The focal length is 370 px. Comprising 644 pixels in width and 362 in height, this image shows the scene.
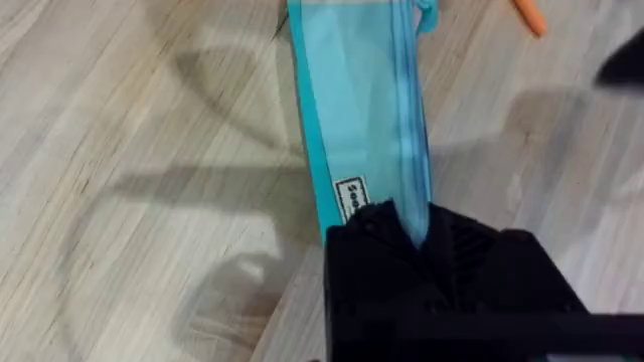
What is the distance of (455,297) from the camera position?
0.423 ft

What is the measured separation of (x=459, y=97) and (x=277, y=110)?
0.14m

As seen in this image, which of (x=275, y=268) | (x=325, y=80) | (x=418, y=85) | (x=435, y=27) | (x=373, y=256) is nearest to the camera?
(x=373, y=256)

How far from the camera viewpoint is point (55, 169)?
234 mm

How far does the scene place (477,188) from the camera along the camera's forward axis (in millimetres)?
283

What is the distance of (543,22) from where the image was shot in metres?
0.30

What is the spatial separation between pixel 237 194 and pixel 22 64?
6.33 inches

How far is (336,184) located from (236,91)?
10.0cm

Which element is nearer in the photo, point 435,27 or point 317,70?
point 317,70

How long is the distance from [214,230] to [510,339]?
0.19m

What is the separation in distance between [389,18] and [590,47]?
24.2 cm

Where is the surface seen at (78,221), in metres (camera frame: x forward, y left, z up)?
(0.233, 0.153, -0.024)

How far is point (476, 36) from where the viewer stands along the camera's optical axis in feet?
0.97

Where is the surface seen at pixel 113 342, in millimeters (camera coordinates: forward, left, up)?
(229, 129, -99)

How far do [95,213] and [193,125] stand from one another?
0.08 metres

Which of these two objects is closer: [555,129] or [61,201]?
[61,201]

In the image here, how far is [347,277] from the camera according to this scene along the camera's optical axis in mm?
136

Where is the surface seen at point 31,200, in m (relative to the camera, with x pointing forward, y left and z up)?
(0.230, 0.180, -0.010)

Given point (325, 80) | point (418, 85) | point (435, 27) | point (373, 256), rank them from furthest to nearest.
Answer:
point (435, 27) > point (325, 80) > point (418, 85) > point (373, 256)

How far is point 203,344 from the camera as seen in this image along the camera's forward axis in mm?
238

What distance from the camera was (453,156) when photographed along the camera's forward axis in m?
0.28

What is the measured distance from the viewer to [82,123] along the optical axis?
0.785 feet

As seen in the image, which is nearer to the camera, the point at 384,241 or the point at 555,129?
the point at 384,241
